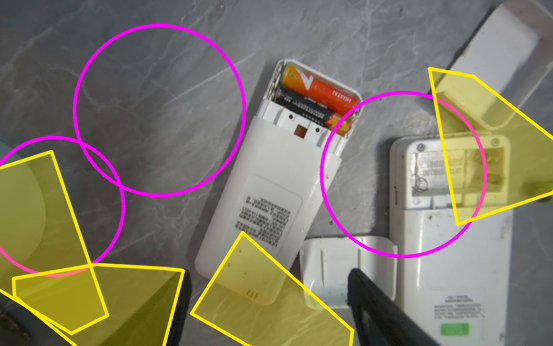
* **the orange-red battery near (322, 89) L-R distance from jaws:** Right by 1.2in
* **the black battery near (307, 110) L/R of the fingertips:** Right
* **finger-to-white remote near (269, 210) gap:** 1.3in
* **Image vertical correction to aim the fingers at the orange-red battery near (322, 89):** Up
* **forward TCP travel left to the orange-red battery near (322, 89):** 1.9in
